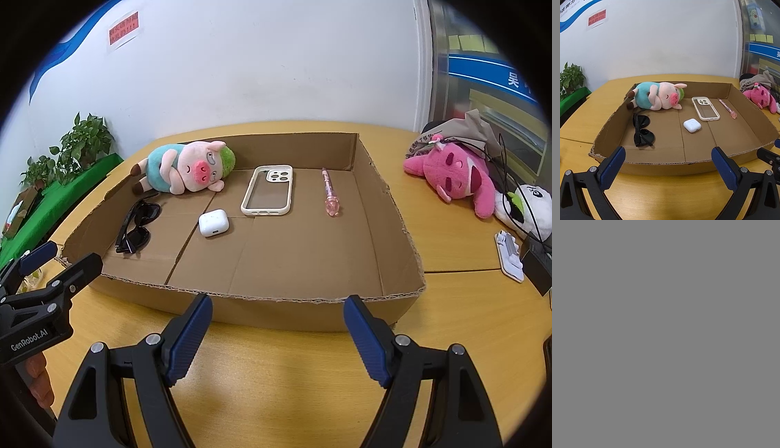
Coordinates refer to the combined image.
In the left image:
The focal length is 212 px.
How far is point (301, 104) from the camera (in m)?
0.772
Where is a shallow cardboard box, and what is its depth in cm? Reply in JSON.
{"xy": [297, 310], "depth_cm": 14.3}
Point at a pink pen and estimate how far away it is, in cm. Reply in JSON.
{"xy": [330, 191], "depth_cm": 33.0}
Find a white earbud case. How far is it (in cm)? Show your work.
Pixel: (214, 223)
Opposite edges: (198, 228), (228, 218)
Apparent size = √((228 - 198)² + (228 - 218)²) = 32 px
Real size ≈ 4.5 cm
Depth = focal length × real size / apparent size = 212 × 4.5 / 32 = 29.8 cm
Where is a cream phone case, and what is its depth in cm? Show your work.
Pixel: (269, 195)
Opposite edges: (246, 190), (292, 190)
Apparent size = 292 - 246 = 46 px
Real size ≈ 8.0 cm
Depth = focal length × real size / apparent size = 212 × 8.0 / 46 = 36.9 cm
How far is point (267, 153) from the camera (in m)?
0.418
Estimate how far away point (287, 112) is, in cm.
80.2
